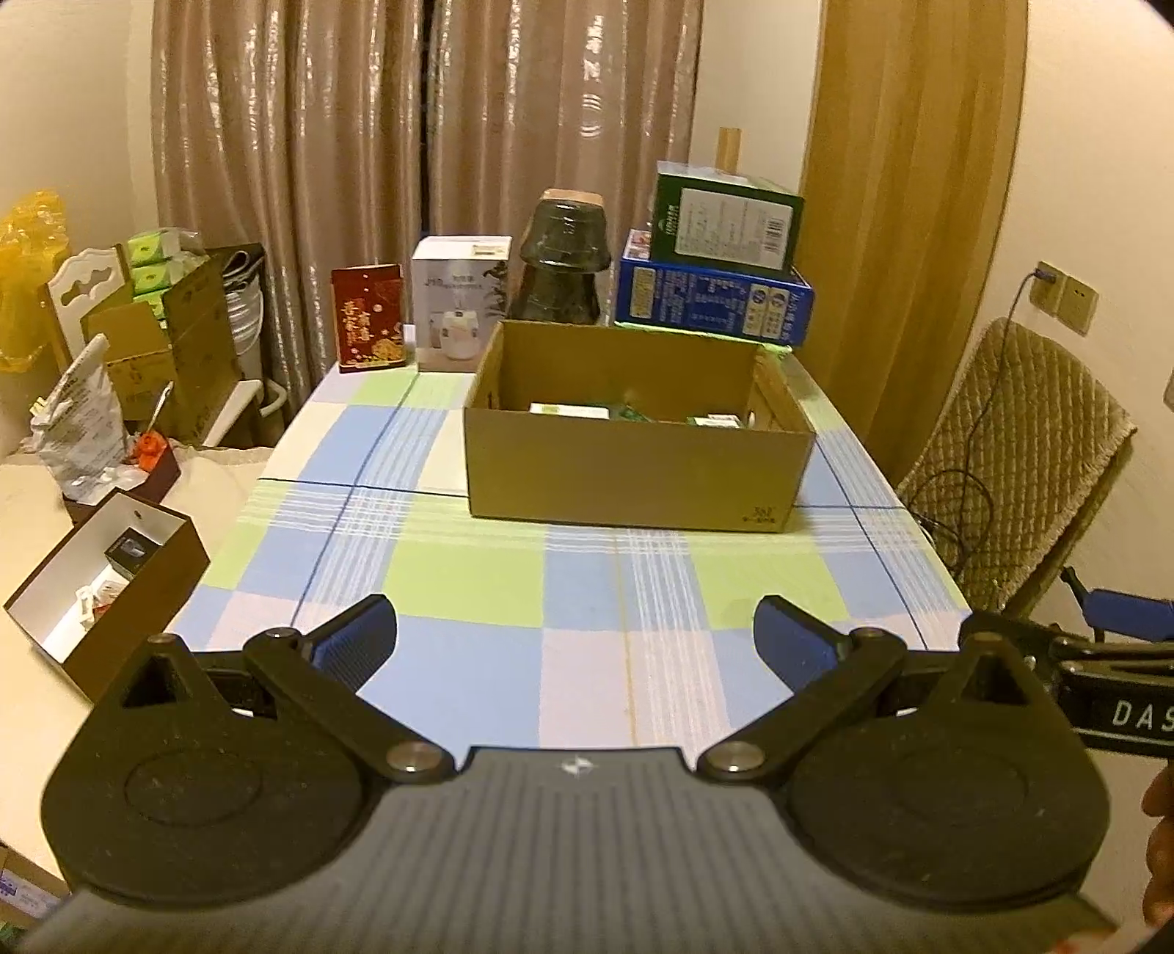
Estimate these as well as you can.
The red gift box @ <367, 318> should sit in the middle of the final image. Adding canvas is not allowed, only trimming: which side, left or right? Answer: right
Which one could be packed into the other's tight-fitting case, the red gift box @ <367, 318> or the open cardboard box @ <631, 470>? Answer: the red gift box
